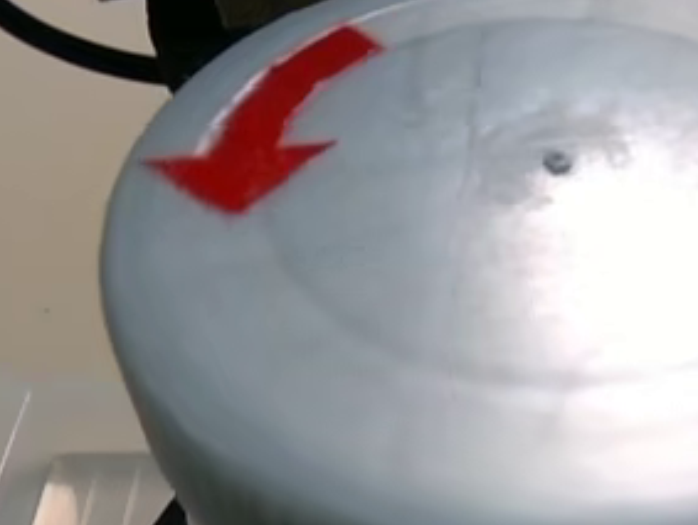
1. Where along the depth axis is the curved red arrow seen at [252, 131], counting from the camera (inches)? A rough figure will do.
Estimated at 3 in.
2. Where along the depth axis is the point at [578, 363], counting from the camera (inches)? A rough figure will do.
Estimated at 2 in.
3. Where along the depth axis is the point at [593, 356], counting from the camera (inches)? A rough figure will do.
Estimated at 2 in.
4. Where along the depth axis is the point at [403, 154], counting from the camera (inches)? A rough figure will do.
Estimated at 3 in.
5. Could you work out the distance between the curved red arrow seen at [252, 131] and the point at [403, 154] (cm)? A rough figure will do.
That's roughly 1 cm.
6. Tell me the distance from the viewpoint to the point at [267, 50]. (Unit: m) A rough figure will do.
About 0.08 m.
